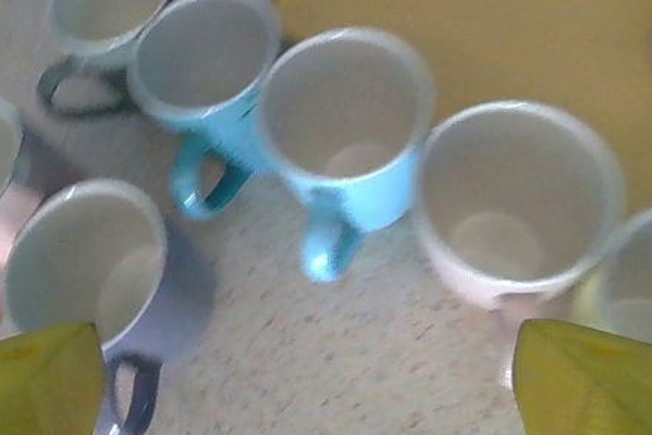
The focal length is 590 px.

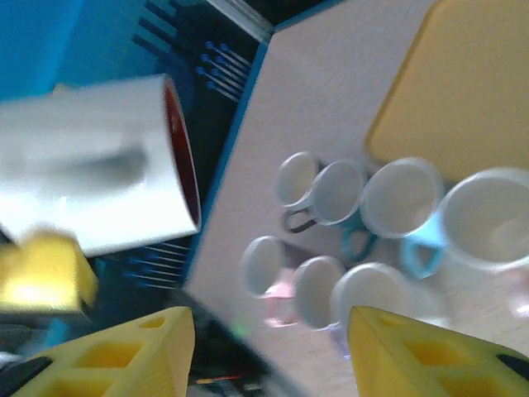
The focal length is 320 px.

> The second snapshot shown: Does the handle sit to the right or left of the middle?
right
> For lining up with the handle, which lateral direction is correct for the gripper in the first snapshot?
left
